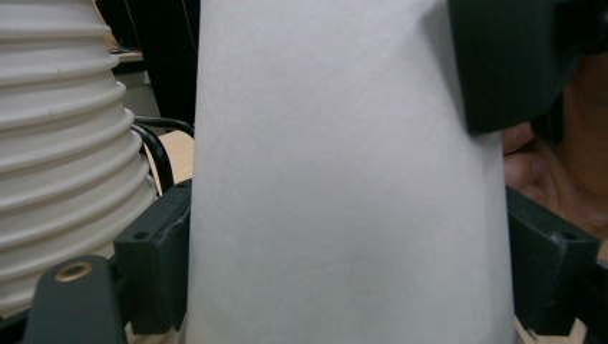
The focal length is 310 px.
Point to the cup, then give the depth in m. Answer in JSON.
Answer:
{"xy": [344, 178], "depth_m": 0.051}

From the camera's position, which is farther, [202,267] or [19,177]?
[19,177]

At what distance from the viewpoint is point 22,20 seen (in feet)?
0.302

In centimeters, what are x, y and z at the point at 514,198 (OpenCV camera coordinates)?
(4.9, 0.6, 7.2)

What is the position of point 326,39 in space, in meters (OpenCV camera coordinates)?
(0.004, -0.022, 0.052)

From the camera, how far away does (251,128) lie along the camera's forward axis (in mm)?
55

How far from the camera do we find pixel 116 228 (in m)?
0.127

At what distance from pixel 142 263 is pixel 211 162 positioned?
24 mm

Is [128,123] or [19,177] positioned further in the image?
[128,123]

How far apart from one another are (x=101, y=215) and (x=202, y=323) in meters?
0.086

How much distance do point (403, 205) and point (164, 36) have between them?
1.678m

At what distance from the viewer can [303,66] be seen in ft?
0.171

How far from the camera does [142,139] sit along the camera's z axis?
0.497 feet

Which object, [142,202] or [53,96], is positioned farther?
[142,202]

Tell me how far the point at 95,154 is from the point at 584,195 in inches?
7.81

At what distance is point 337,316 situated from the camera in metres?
0.051

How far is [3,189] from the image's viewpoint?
0.322ft

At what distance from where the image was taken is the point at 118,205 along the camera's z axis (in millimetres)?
127
